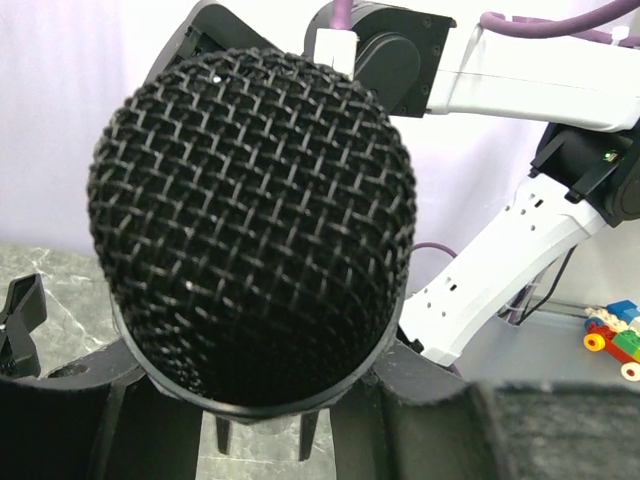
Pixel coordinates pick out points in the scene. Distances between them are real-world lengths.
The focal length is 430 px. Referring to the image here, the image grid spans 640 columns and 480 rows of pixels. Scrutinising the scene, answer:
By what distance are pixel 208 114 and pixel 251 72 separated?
0.038 feet

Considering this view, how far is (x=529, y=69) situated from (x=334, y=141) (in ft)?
0.887

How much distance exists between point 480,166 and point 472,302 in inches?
12.45

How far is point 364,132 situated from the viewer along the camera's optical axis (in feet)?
0.259

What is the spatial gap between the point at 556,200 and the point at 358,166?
360mm

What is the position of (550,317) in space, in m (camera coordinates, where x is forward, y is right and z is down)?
(0.784, 0.404, 0.137)

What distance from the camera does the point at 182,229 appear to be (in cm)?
7.0

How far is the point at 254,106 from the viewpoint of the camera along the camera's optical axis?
7.6cm

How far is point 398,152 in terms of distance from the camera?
8.1cm

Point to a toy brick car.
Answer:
(627,340)

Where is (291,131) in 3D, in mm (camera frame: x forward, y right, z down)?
(76, -5, -19)

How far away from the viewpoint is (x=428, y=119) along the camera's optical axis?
62.4cm

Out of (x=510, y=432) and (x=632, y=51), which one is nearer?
(x=510, y=432)

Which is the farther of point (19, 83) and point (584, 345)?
point (584, 345)

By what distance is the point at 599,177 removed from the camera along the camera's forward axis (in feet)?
1.169

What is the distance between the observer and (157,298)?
0.068 m

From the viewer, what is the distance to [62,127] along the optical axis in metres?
0.622

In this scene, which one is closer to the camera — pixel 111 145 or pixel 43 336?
pixel 111 145
